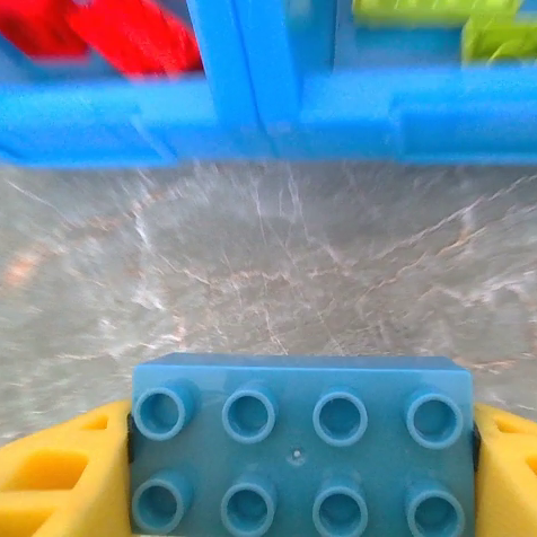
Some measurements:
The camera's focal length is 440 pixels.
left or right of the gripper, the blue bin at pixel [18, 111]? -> left
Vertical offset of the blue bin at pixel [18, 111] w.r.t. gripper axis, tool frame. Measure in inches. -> up by 2.1
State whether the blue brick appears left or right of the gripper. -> left
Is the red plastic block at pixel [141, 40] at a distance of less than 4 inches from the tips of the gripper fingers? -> no
